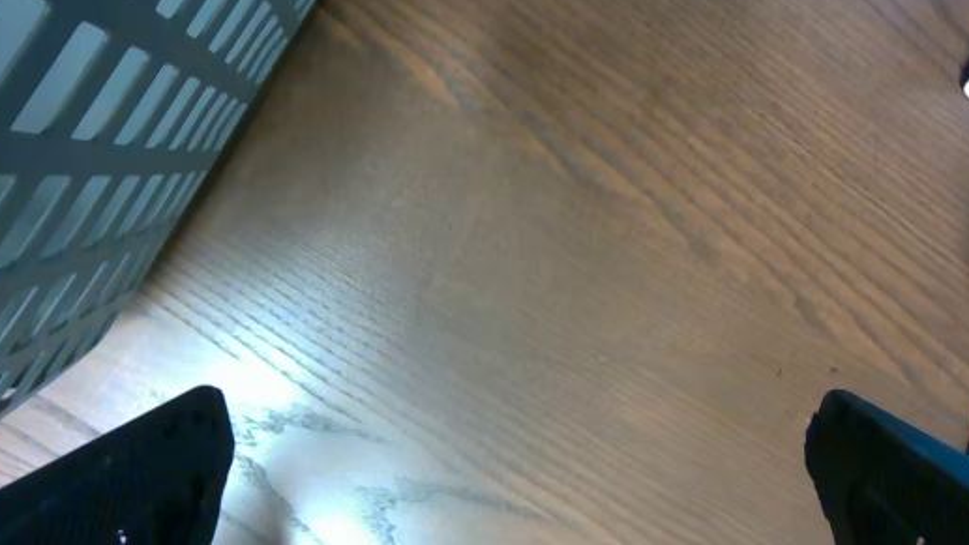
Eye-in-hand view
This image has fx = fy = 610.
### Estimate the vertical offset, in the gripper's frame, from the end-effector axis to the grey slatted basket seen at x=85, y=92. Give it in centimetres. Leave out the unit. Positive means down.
-3.4

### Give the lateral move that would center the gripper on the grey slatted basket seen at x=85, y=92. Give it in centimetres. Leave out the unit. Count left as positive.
+10.1

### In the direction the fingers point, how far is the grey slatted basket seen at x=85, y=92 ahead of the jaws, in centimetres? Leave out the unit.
6.9

